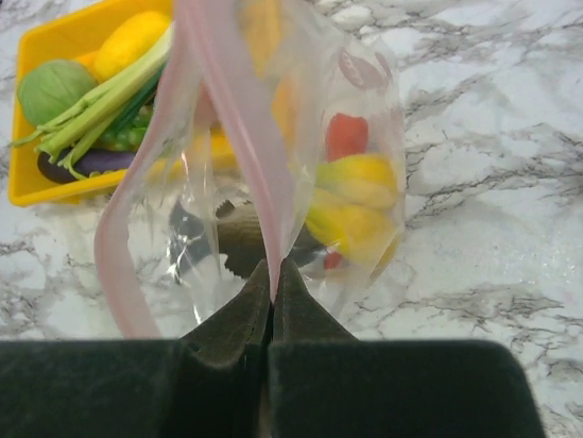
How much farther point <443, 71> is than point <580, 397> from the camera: 0.09 m.
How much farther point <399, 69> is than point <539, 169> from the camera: 0.06 m.
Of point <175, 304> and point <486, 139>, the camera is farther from point <486, 139>.
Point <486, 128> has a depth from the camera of 0.40 m.
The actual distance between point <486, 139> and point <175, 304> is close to 0.32 m.
